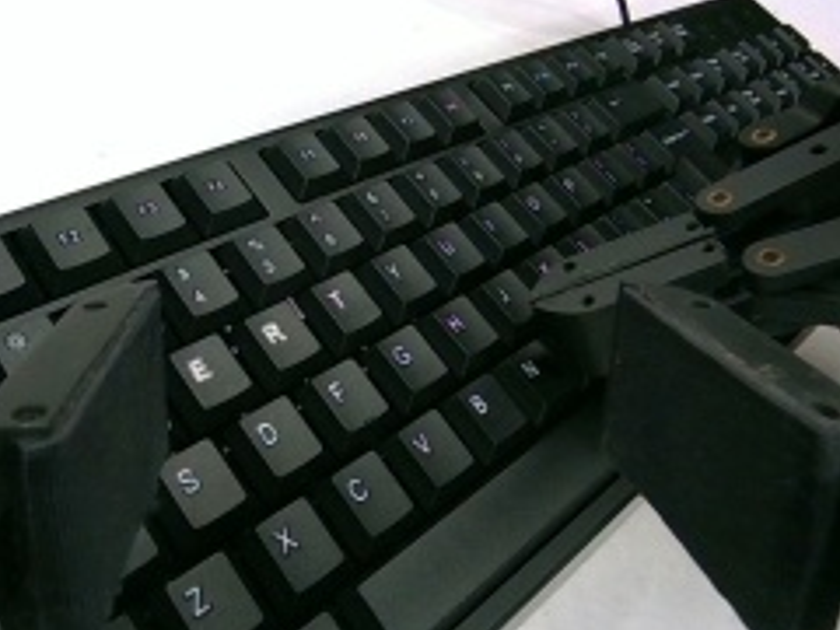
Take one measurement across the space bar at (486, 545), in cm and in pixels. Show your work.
True span ≈ 1.6 cm
Endpoints: (456, 507), (509, 573)
Apparent span = √((509 - 456)² + (573 - 507)²) = 85 px
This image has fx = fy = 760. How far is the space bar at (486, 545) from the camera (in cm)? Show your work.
Distance from the camera = focal length · true span / apparent span = 760 · 1.6 / 85 = 14.3 cm
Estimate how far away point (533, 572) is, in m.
0.16
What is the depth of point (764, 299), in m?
0.16
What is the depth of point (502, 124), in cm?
24.1
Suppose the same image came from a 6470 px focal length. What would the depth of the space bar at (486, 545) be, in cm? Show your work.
Distance from the camera = focal length · true span / apparent span = 6470 · 1.6 / 85 = 121.8 cm
